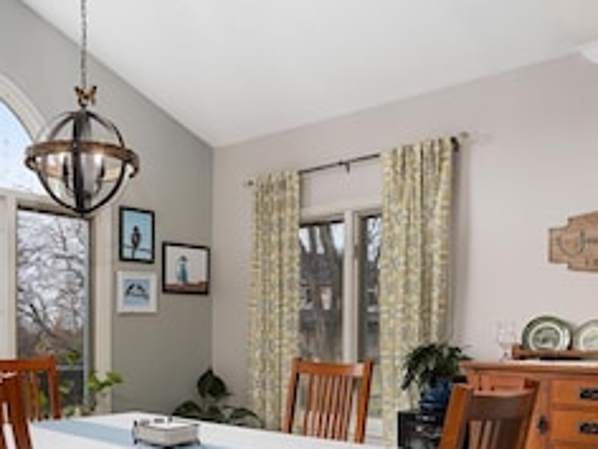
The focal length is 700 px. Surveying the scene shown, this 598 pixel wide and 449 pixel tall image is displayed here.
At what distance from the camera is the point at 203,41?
188 inches

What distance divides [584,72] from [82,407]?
12.1ft

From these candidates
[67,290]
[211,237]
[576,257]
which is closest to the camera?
[576,257]

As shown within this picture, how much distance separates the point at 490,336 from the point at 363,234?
46.1 inches

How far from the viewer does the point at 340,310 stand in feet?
16.4

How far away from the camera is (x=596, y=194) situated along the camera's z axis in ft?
13.1

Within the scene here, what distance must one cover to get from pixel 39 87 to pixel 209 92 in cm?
119

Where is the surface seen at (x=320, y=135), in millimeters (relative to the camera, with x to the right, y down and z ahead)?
(117, -588, 5191)

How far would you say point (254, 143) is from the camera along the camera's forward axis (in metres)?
5.55

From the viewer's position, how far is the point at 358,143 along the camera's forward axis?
4981 mm

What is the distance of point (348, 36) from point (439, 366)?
1999 mm

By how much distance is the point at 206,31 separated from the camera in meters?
4.68

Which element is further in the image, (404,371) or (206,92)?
(206,92)

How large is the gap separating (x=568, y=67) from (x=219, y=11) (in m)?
2.01

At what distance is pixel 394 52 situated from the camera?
4470mm

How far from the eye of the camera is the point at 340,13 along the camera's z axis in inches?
169

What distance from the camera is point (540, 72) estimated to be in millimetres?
4291

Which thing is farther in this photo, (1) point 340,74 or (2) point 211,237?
(2) point 211,237

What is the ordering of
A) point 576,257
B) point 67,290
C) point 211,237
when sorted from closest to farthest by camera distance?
point 576,257 < point 67,290 < point 211,237

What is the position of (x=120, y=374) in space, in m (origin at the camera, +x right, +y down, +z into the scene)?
(-1.30, 1.08, 4.85)

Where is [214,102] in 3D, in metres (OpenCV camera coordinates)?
(-0.65, -0.85, 5.29)

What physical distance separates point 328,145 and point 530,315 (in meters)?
1.84

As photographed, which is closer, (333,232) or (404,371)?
(404,371)
